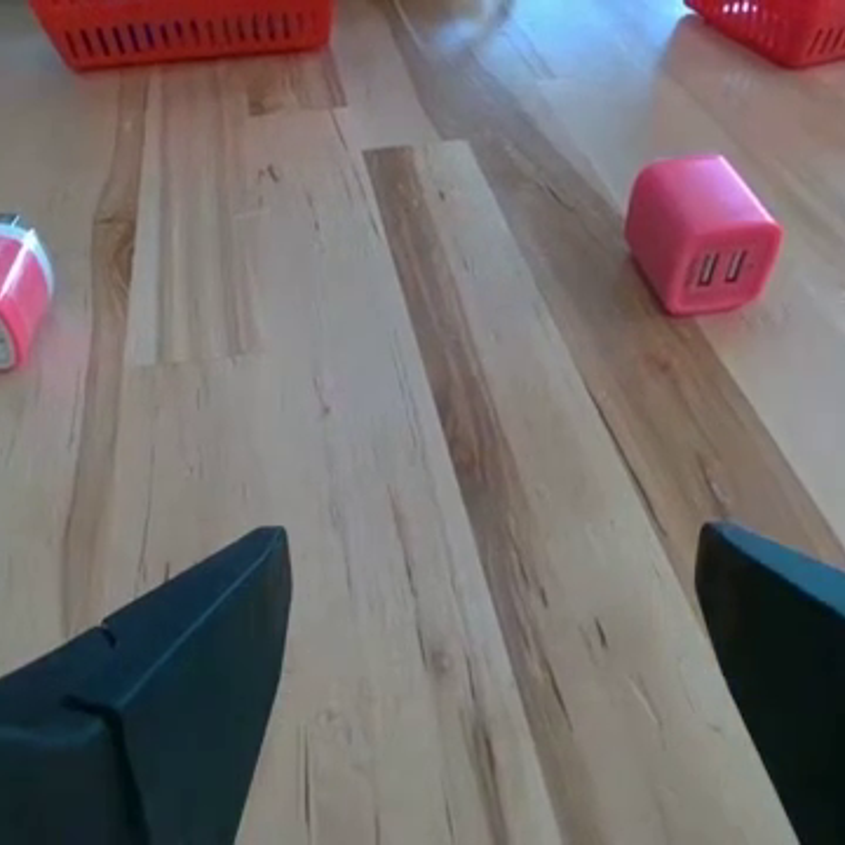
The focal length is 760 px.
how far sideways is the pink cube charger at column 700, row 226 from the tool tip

Right 6.5 cm

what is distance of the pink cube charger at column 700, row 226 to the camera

About 22.0 cm

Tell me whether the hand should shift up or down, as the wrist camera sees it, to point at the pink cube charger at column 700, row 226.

Up

